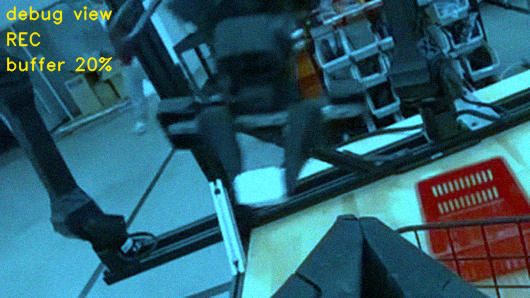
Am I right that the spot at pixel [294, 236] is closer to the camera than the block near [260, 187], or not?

No.

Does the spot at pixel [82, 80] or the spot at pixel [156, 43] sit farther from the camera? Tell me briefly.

The farther one is the spot at pixel [82, 80].

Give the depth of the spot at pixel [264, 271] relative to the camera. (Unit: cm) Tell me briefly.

The camera is 65.9 cm from the spot at pixel [264, 271].

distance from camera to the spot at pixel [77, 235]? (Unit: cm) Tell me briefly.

The depth is 78.8 cm.

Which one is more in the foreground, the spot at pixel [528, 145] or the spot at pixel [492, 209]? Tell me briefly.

Looks like the spot at pixel [492, 209].

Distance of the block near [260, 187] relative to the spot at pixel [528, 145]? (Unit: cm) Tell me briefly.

The distance is about 47.5 cm.

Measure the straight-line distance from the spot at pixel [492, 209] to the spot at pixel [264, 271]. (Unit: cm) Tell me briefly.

Best guess: 31.8 cm.

